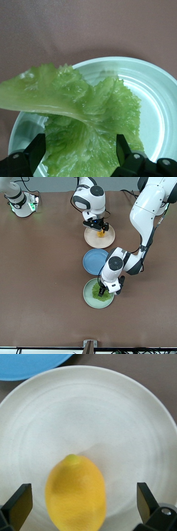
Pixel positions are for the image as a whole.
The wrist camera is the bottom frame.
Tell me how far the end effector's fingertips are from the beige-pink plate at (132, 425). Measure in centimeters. 8.7 cm
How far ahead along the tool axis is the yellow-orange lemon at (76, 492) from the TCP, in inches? 0.3 in
